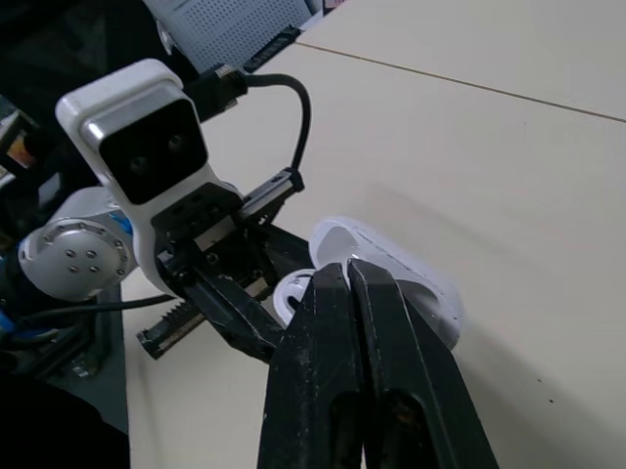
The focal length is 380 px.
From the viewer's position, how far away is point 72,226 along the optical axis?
8.99 inches

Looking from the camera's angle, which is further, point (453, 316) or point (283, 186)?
point (283, 186)

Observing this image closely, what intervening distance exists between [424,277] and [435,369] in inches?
1.31

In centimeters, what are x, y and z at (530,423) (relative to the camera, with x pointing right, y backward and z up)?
(9.1, -15.9, -7.9)

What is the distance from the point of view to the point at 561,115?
0.256m

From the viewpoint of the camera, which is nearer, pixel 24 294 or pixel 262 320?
pixel 262 320

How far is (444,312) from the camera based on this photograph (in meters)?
0.089

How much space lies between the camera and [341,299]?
74mm

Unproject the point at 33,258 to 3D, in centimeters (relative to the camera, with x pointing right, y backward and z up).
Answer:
(-17.2, -23.1, -1.4)

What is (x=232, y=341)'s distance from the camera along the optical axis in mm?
128

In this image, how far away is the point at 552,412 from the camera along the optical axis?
0.158 metres

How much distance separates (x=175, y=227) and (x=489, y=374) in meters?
0.158

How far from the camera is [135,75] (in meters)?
0.135

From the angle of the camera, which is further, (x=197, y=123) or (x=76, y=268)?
(x=76, y=268)

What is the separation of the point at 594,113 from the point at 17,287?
386 mm

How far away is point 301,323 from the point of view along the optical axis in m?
0.071

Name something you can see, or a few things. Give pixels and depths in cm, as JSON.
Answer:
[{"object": "case", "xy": [411, 268], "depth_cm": 9.5}]
